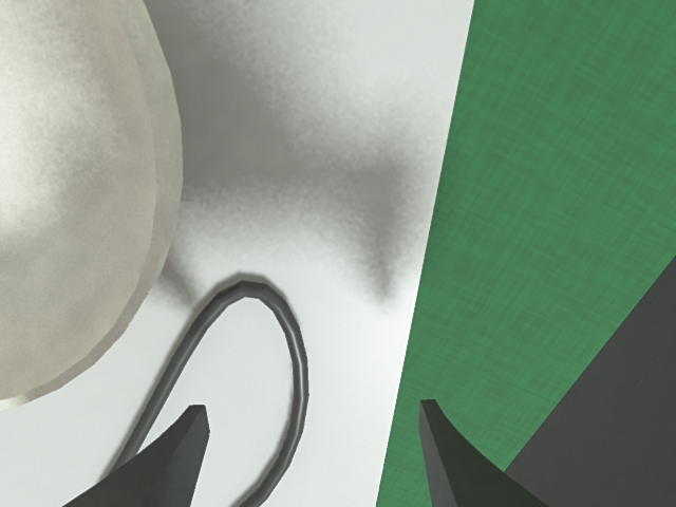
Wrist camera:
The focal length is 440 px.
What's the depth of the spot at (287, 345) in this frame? 17.4 cm
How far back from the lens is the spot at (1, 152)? 14.8 cm
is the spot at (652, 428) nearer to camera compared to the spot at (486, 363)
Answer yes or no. No
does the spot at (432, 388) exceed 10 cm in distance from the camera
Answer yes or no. Yes
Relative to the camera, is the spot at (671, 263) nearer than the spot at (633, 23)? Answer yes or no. No
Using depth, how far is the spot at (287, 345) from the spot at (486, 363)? 8.2 cm
